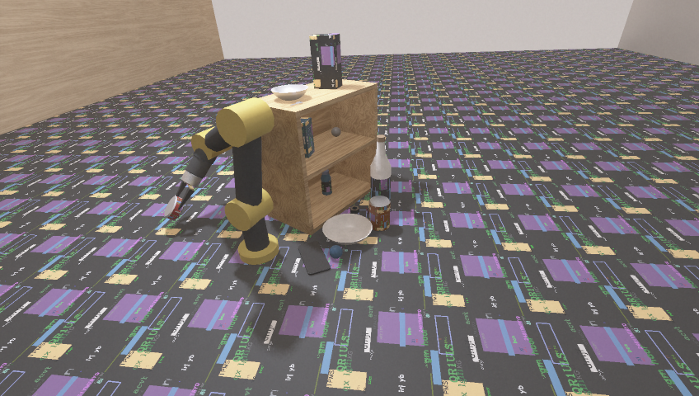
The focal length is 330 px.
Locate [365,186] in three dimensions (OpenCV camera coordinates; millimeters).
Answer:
(70, -48, 1436)

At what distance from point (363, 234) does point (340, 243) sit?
105 mm

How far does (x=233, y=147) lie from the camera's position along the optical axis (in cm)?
86.8

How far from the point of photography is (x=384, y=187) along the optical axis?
121.9 cm

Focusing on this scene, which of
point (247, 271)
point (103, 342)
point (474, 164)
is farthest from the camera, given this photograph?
point (474, 164)

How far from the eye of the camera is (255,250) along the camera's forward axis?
1056 mm

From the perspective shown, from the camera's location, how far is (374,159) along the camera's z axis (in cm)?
119.2

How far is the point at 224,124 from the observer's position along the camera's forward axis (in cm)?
81.7

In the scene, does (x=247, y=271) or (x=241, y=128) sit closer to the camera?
(x=241, y=128)

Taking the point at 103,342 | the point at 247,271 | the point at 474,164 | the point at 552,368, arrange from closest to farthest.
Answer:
the point at 552,368, the point at 103,342, the point at 247,271, the point at 474,164

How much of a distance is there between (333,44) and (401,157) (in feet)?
2.516

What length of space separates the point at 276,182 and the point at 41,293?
76.4 centimetres

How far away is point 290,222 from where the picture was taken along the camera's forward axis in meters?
1.221

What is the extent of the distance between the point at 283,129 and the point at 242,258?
429 mm

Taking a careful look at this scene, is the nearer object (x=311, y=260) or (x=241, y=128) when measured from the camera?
(x=241, y=128)

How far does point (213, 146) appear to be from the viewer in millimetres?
1099

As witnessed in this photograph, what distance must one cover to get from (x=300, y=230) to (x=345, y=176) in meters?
0.419

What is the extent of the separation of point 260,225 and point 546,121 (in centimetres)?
197.0

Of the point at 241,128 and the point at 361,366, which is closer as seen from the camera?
the point at 361,366

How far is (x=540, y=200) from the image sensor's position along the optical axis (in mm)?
1311

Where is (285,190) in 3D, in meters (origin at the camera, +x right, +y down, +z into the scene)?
(-0.222, -0.027, 1.151)

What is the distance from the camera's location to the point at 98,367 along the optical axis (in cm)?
77.1

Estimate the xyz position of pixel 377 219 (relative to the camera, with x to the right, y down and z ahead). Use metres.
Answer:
(0.099, 0.073, 1.149)
